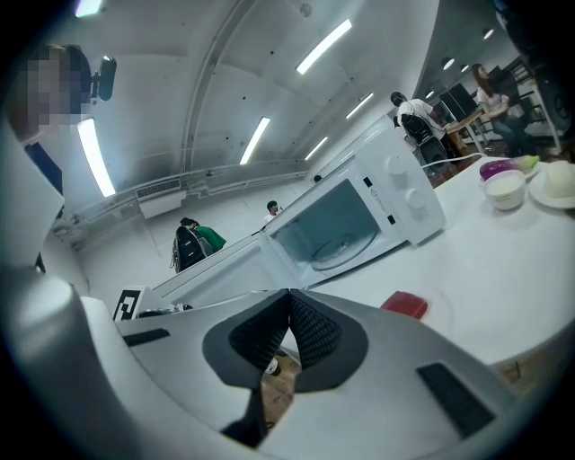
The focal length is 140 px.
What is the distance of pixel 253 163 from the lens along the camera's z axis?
398.6 centimetres

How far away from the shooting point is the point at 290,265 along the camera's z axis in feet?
1.380

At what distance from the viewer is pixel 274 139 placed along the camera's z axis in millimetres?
3959

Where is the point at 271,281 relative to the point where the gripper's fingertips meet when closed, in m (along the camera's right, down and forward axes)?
(-0.045, 0.103, 0.249)

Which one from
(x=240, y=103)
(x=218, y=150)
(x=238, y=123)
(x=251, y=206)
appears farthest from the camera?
(x=251, y=206)

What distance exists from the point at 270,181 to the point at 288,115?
2.225 metres

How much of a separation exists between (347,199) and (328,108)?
17.122ft

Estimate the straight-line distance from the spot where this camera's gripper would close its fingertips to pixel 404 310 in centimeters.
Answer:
17.7

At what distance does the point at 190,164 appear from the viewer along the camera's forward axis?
2494 millimetres

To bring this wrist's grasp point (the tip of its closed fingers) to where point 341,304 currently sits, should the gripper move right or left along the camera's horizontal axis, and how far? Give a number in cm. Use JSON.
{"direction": "right", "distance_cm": 4.0}

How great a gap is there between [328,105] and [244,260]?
5449 millimetres

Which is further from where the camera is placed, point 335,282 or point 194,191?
point 194,191

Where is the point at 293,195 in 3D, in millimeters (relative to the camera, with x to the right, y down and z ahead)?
(112, -1169, 5248)

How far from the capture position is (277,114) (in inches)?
119.17

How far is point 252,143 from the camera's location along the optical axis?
8.343ft

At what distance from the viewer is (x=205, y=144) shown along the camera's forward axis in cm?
252.8

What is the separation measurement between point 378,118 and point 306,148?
10.378 ft

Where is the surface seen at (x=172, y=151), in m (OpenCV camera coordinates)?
(-2.252, -1.404, 1.897)

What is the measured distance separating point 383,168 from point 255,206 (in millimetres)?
4085

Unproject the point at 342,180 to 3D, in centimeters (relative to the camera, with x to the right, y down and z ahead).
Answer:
(12.0, -10.3, 29.1)

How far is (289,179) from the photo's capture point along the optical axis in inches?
219.94

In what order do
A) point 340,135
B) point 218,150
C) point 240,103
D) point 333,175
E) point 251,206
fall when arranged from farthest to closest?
point 340,135
point 251,206
point 218,150
point 240,103
point 333,175

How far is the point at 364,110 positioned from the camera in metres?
3.867

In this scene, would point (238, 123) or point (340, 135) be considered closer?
point (238, 123)

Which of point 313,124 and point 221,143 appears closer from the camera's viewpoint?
point 221,143

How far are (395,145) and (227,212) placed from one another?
12.531 ft

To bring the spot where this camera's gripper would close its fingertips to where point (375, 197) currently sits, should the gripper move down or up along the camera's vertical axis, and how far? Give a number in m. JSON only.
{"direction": "up", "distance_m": 0.116}
